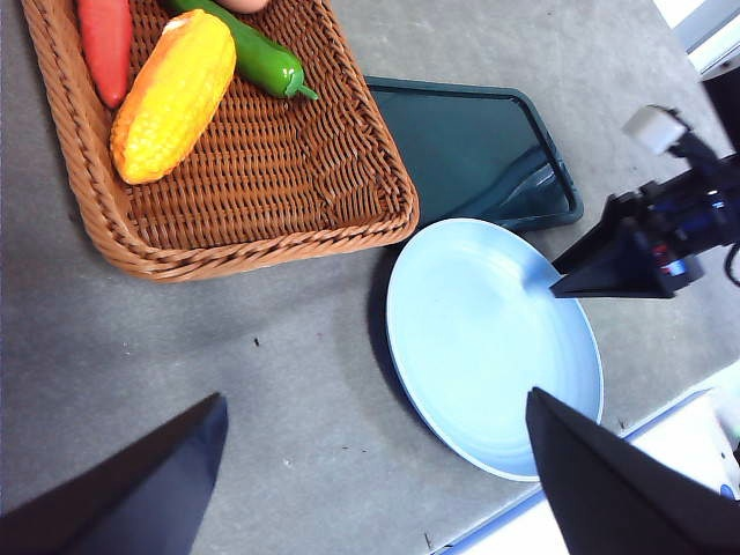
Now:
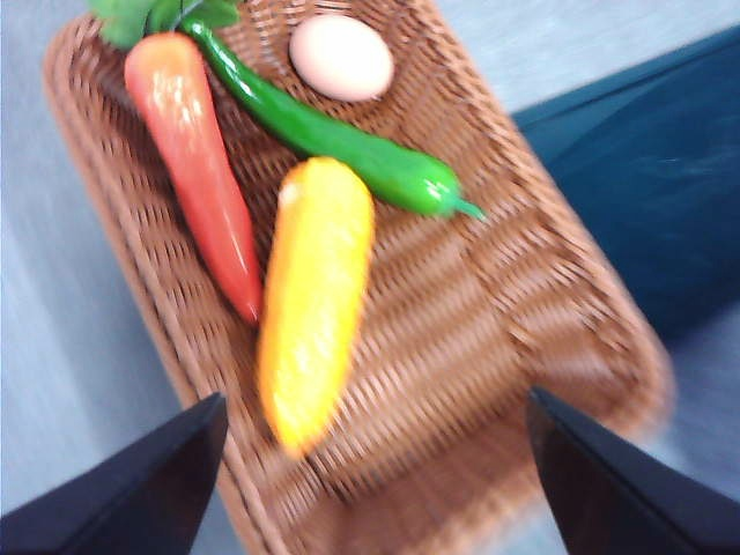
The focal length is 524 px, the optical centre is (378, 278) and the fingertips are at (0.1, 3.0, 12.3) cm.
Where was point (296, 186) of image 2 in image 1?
[181, 20]
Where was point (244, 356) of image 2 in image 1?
[104, 126]
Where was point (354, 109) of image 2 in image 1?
[237, 14]
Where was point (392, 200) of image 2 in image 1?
[252, 72]
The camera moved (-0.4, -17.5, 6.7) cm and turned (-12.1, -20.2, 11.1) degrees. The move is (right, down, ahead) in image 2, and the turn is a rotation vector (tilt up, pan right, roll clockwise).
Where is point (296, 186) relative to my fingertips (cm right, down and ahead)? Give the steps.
In image 1: (181, 20)
Lens distortion: small
Without the rotation = (181, 20) rotated by (12.1, 20.2, -11.1) degrees = (305, -75)
Disparity in y = -75 − 186 = -261 px
Pixels from centre = -75 − 278 = -353 px
Depth = (focal length × move down − pixels from centre × move ahead) ÷ disparity = (524 × (-17.5) − (-353) × 6.7) ÷ (-261) = (-9170 − (-2365.1)) ÷ (-261) = -6804.9 ÷ (-261) = 26.1 cm
Right of the camera = (x − centre x) × depth ÷ focal length = (296 − 378) × 26.1 ÷ 524 = -4.1 cm
Down from the camera = (y − centre y) × depth ÷ focal length = (186 − 278) × 26.1 ÷ 524 = -4.6 cm
From the fingertips = (right, down, depth) − fingertips = (-4.1, -4.6, 26.1) − (0.1, 3.0, 12.3) = (-4.2, -7.6, 13.8) cm
Would closing now pinch that exact spot? no
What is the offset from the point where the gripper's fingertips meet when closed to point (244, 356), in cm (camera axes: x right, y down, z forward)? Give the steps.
In image 1: (104, 126)
Lens distortion: small
Without the rotation = (104, 126) rotated by (12.1, 20.2, -11.1) degrees = (266, 61)
Disparity in y = 61 − 356 = -295 px
Pixels from centre = 61 − 278 = -217 px
Depth = (focal length × move down − pixels from centre × move ahead) ÷ disparity = (524 × (-17.5) − (-217) × 6.7) ÷ (-295) = (-9170 − (-1453.9)) ÷ (-295) = -7716.1 ÷ (-295) = 26.2 cm
Right of the camera = (x − centre x) × depth ÷ focal length = (244 − 378) × 26.2 ÷ 524 = -6.7 cm
Down from the camera = (y − centre y) × depth ÷ focal length = (356 − 278) × 26.2 ÷ 524 = 3.9 cm
From the fingertips = (right, down, depth) − fingertips = (-6.7, 3.9, 26.2) − (0.1, 3.0, 12.3) = (-6.8, 0.9, 13.9) cm
Would closing now pinch that exact spot? no
